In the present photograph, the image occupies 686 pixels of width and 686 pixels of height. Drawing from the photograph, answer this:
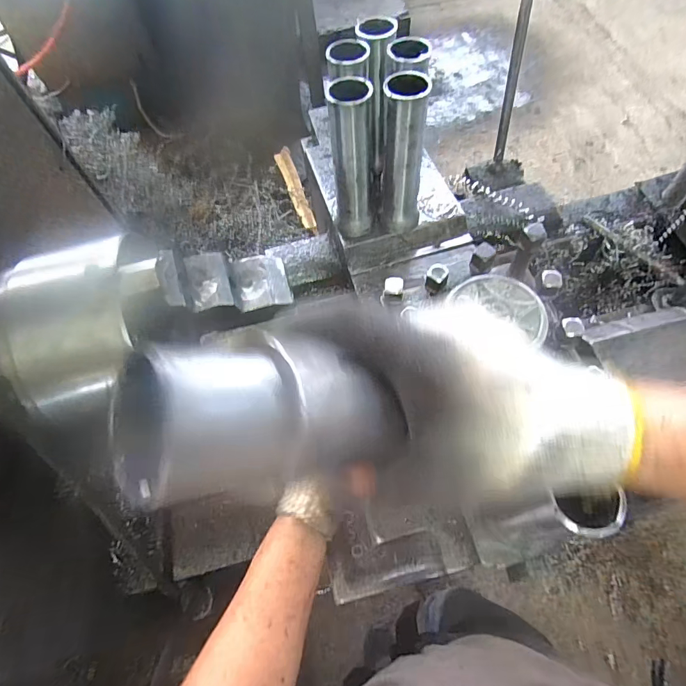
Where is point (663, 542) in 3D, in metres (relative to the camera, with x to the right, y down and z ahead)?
(0.915, 0.571, 1.187)

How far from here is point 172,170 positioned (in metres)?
1.84

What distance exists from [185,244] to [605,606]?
5.733 feet

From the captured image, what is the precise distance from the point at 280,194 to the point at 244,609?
1.71m

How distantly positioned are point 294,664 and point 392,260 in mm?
469

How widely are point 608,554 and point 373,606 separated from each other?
68.8 cm

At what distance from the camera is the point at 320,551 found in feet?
1.25

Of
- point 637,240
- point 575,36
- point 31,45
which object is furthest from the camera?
point 575,36

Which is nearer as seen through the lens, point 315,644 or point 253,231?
point 315,644

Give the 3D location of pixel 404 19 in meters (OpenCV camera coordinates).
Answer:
(0.340, -1.799, 2.311)

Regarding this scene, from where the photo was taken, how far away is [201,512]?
22.51 inches

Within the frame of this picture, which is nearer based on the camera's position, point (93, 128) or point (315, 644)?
point (315, 644)

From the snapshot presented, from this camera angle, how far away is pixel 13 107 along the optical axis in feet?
2.00

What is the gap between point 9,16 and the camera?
5.688 ft

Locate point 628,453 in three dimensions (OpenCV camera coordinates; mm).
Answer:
(118, 46, 172)

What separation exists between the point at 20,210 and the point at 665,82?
2775 millimetres

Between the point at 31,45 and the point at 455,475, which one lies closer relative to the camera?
the point at 455,475

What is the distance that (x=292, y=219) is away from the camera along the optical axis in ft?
5.83

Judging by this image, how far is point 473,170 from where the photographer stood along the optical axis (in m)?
0.72

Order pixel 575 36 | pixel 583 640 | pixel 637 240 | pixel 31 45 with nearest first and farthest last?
pixel 637 240 → pixel 583 640 → pixel 31 45 → pixel 575 36

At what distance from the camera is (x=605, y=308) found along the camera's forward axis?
0.66 m

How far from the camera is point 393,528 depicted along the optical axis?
0.47 metres

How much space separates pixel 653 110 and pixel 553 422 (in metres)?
2.53
